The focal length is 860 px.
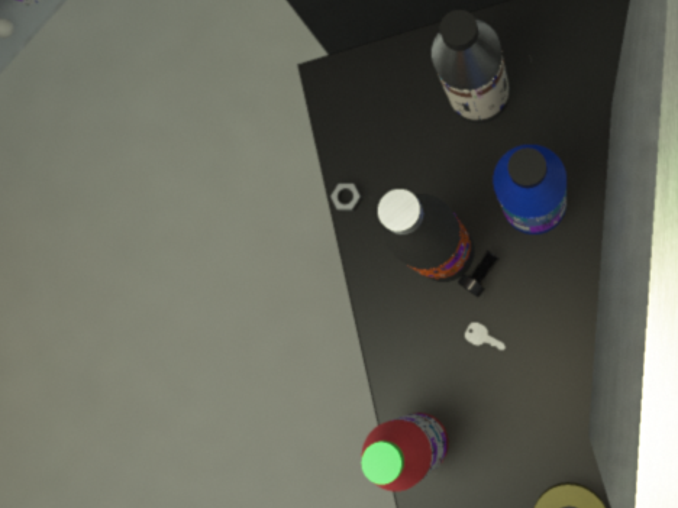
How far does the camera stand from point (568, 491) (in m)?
0.752

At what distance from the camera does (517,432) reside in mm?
787

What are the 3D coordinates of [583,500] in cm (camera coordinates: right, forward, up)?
(21.4, 74.8, -21.5)

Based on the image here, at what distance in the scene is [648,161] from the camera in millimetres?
311

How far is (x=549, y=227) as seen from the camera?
78.6cm

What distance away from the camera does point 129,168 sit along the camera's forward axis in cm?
168.9

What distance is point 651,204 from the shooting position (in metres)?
0.285

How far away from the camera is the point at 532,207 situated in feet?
2.266

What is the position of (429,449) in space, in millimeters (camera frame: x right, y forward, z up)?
(74, 696, -157)

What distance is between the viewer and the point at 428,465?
2.265ft

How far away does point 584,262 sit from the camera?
790 millimetres
